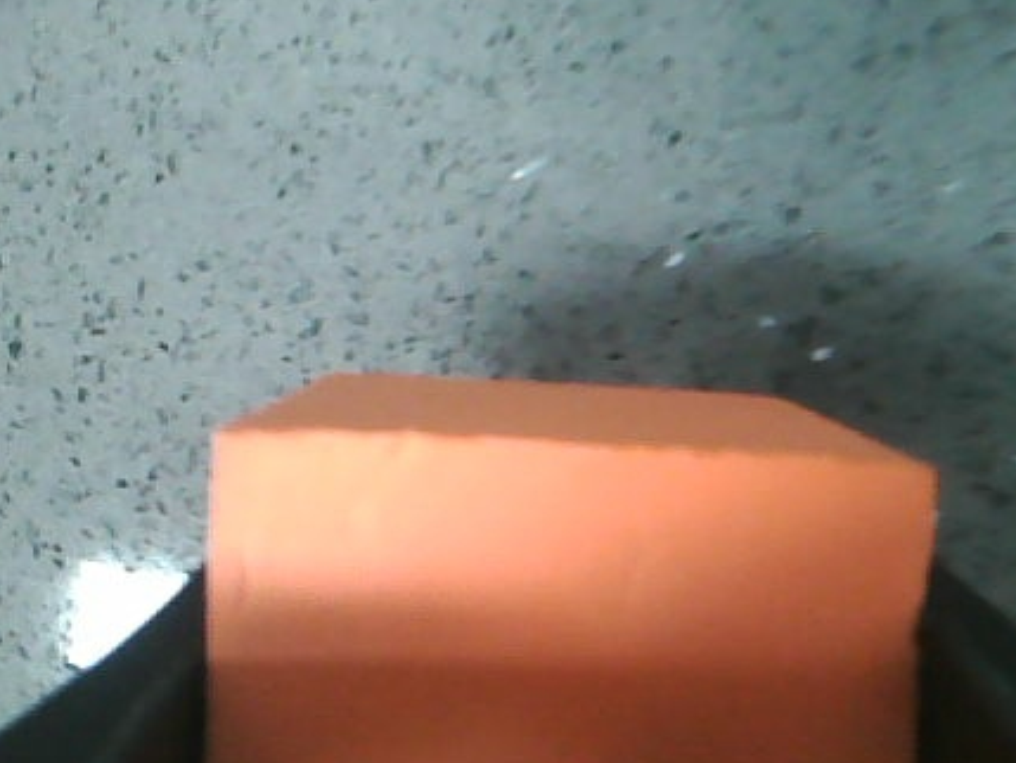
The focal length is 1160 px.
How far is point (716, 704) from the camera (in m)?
0.08
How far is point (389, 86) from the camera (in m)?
0.20
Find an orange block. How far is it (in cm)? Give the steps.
Position in the image: (548, 633)
Edges: (208, 630), (914, 643)
Apparent size = sqrt((914 - 208)^2 + (643 - 630)^2) = 706 px
Actual size ≈ 5.6 cm
Depth = focal length * actual size / apparent size = 1160 * 5.6 / 706 = 9.2 cm
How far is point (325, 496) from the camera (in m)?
0.09
